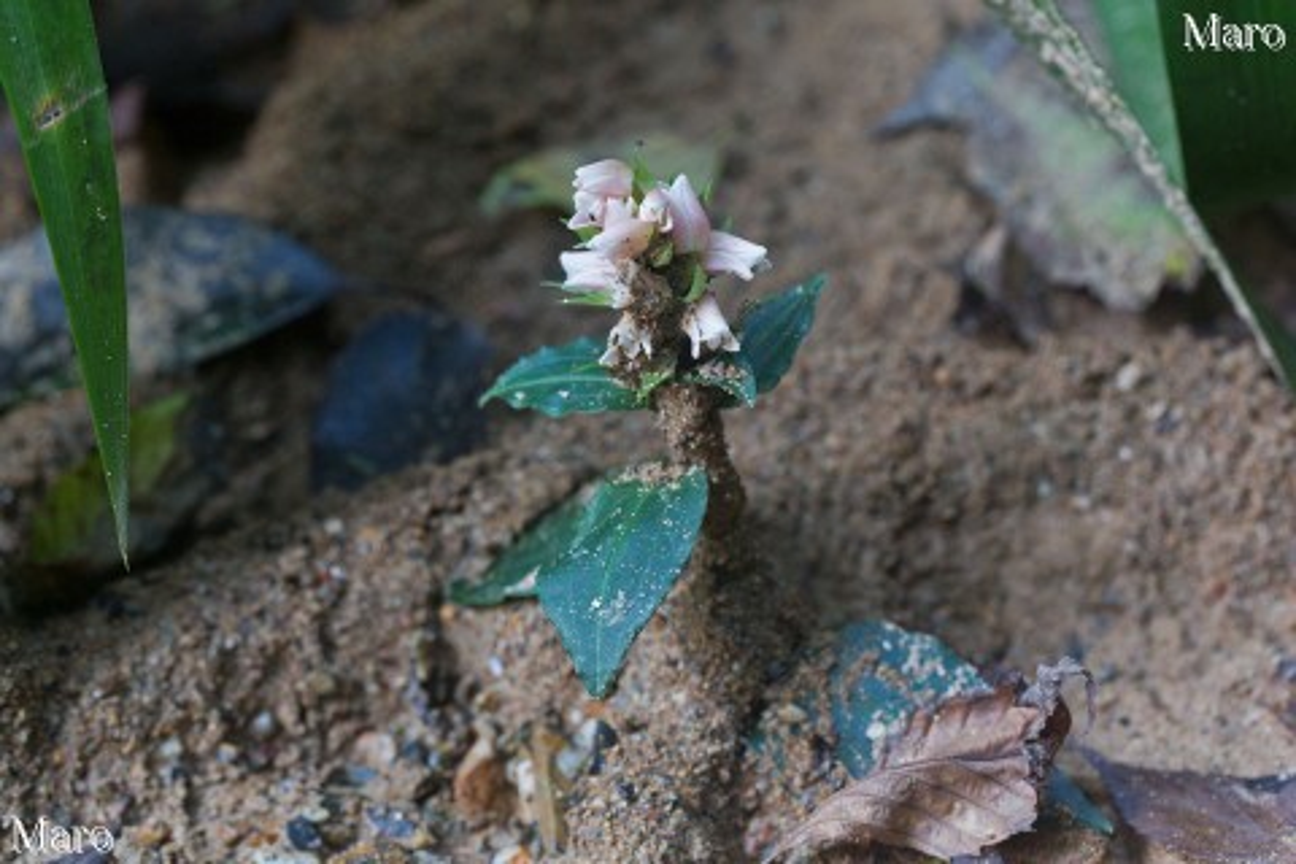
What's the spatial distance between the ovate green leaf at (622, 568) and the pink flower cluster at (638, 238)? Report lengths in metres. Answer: 0.044 metres
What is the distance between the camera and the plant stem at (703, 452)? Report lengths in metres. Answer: 0.333 metres
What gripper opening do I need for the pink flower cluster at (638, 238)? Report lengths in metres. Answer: 0.029 metres
